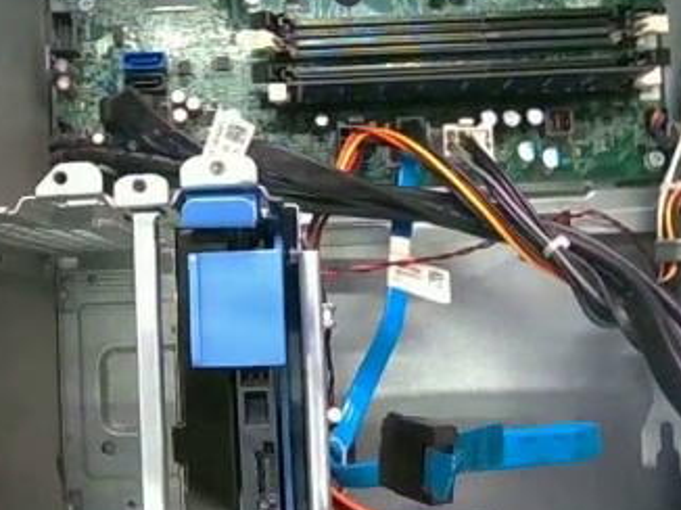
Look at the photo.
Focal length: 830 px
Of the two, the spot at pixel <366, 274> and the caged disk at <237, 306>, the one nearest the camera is the caged disk at <237, 306>.
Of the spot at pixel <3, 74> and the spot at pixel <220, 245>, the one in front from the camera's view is the spot at pixel <220, 245>.
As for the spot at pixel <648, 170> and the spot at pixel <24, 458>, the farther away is the spot at pixel <648, 170>.
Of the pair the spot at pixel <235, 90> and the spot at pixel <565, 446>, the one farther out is the spot at pixel <235, 90>.
